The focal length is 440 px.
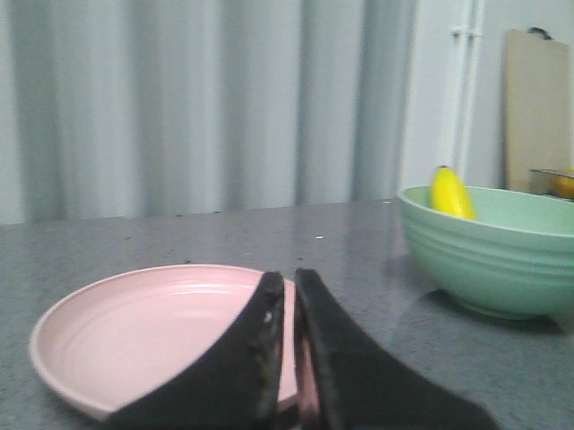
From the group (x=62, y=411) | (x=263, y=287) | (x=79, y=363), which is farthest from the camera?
(x=79, y=363)

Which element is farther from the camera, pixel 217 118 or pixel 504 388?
pixel 217 118

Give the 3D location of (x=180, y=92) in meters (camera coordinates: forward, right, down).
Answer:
(0.672, -0.162, -0.158)

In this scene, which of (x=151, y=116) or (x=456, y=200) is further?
(x=151, y=116)

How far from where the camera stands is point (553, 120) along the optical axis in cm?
107.3

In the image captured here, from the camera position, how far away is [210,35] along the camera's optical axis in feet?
2.15

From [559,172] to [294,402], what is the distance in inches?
41.47

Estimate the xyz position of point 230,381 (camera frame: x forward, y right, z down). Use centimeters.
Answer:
(6.3, -0.8, 2.6)

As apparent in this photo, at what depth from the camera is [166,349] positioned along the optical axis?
319 millimetres

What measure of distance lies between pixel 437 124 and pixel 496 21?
25.4 centimetres

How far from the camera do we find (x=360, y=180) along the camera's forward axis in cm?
88.6

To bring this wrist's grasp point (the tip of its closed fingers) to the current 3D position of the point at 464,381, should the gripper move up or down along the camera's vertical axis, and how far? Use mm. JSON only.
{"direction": "down", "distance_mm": 99}

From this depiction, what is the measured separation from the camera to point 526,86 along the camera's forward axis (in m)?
1.01

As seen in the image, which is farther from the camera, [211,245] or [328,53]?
[328,53]

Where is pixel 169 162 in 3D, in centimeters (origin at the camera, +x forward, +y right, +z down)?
(68.8, -18.3, -5.4)

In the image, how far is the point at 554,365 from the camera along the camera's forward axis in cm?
34.8

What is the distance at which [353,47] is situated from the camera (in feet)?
2.60

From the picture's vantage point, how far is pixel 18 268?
0.44 metres

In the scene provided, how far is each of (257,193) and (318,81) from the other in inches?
8.93

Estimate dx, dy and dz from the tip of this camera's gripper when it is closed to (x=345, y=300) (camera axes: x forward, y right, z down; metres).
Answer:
(0.317, 0.057, 0.068)

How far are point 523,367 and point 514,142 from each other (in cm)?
79.9

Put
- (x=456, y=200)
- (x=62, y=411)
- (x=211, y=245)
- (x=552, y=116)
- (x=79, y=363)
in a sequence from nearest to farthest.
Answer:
1. (x=62, y=411)
2. (x=79, y=363)
3. (x=456, y=200)
4. (x=211, y=245)
5. (x=552, y=116)

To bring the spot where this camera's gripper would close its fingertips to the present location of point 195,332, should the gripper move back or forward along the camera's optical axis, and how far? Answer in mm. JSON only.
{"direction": "forward", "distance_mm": 227}

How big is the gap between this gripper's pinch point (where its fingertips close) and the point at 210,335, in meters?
0.24

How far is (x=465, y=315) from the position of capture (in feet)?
1.38

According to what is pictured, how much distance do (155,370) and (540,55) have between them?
1.07 meters

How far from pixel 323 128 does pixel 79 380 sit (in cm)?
62.2
